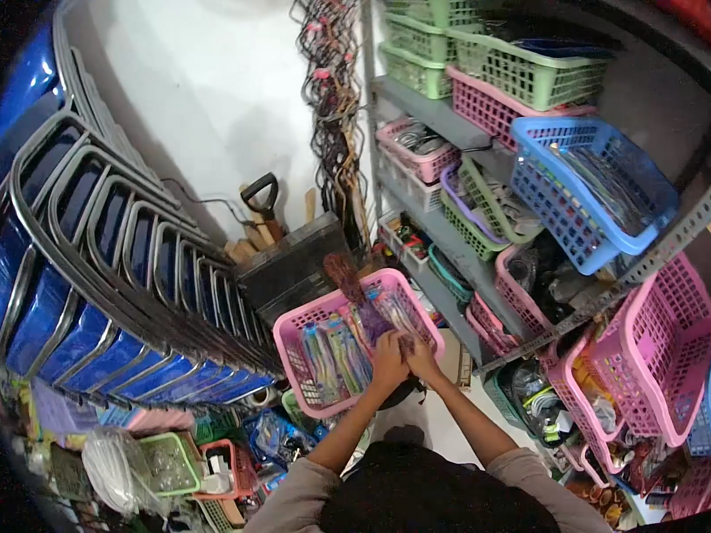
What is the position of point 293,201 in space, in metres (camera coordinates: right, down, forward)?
(-0.275, -0.283, 1.158)

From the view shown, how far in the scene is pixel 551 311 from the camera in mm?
621

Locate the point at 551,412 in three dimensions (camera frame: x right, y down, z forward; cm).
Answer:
(79.5, 62.1, 78.9)

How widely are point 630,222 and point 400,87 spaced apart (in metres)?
0.75

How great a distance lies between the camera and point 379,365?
55.1 cm

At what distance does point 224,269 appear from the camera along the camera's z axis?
0.87 meters

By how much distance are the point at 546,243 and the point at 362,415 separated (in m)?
0.75

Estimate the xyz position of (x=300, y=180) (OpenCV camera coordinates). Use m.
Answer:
(-0.230, -0.352, 1.068)

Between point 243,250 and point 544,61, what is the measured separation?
106.7cm

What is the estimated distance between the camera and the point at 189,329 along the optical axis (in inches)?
19.45

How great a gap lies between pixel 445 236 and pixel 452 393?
65.2 centimetres

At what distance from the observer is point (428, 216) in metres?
1.03

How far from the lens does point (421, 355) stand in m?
0.55

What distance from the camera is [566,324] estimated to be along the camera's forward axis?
50.9 cm

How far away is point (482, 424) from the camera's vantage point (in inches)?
15.36

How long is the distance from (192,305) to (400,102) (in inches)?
33.02

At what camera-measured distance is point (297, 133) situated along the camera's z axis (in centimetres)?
90.7
